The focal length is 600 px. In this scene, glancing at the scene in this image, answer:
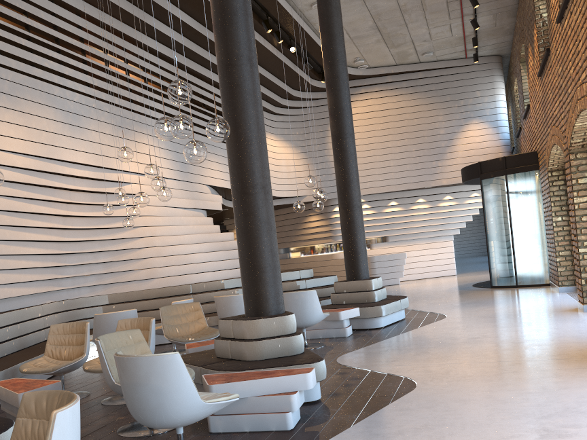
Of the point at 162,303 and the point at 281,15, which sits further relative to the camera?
the point at 281,15

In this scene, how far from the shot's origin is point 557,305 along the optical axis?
368 inches

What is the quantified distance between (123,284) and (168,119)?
248 inches

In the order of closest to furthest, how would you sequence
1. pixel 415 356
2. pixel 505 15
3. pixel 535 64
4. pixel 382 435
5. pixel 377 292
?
pixel 382 435, pixel 415 356, pixel 377 292, pixel 535 64, pixel 505 15

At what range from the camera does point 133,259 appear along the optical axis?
997 centimetres

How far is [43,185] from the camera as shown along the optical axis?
8.05 m

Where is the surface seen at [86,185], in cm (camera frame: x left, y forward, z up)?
(310, 893, 52)

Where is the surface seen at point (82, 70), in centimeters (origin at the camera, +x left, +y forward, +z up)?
(317, 910, 224)

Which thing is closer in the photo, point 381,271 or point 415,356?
point 415,356

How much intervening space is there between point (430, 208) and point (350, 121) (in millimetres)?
9391

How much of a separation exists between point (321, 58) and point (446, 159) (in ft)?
15.9

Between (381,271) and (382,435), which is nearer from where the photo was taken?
(382,435)

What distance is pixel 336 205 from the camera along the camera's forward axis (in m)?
18.0

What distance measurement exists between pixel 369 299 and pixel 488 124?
32.8 feet

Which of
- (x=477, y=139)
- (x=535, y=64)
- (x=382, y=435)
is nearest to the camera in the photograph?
(x=382, y=435)

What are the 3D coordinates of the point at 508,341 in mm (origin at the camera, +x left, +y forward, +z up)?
(-2393, 6686, -1361)

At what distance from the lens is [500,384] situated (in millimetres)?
4838

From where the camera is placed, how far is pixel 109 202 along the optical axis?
950cm

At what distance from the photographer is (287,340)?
16.9ft

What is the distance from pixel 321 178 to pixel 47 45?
33.6 feet

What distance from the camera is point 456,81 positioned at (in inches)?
689

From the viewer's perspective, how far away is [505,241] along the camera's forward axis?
12957mm

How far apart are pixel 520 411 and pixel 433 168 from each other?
45.6 ft
